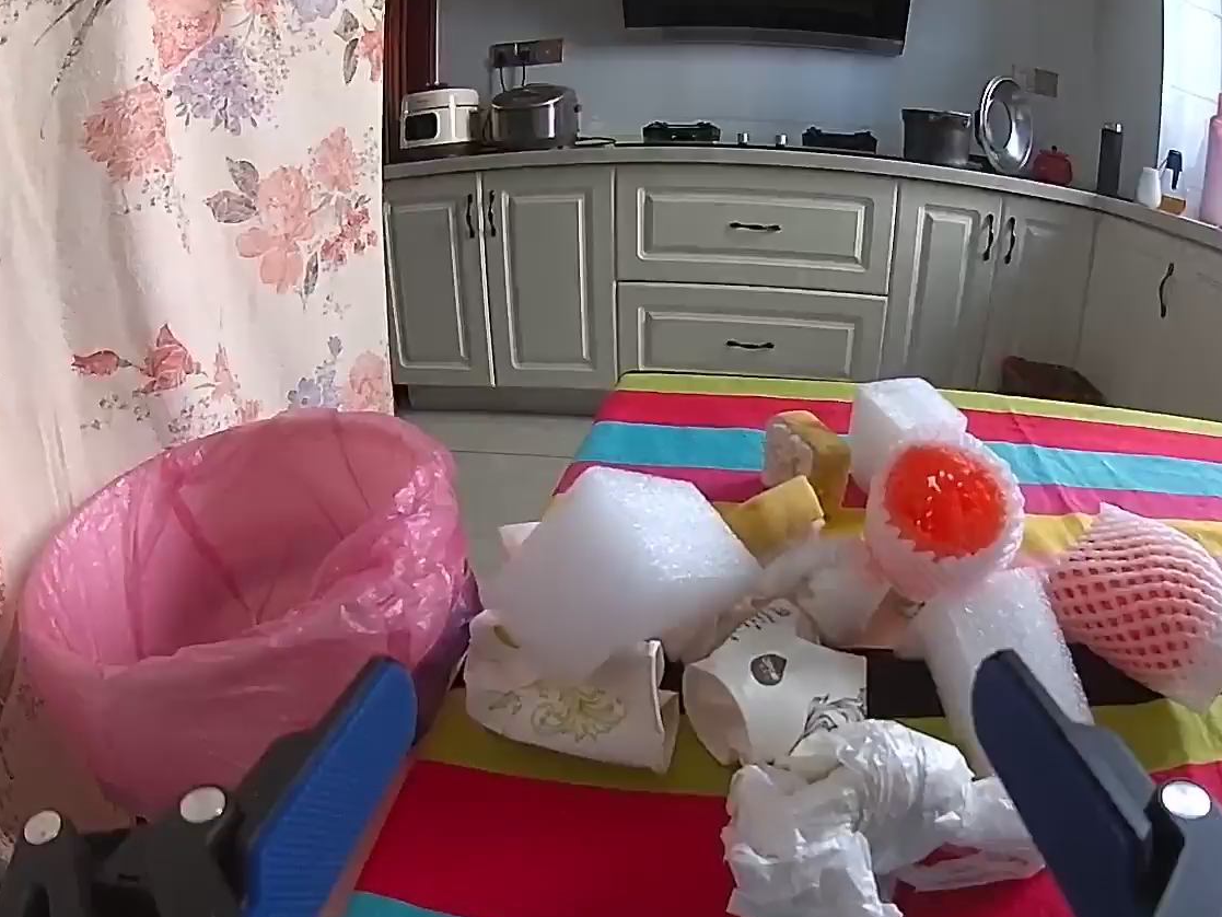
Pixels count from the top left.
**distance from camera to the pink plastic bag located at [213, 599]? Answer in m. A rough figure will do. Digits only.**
0.37

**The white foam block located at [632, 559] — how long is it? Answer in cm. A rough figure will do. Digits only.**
9

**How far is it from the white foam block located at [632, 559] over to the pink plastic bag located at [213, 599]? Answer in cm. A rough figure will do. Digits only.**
34

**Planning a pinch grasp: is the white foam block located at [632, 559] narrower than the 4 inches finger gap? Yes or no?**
Yes.

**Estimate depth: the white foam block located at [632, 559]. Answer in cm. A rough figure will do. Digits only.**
21

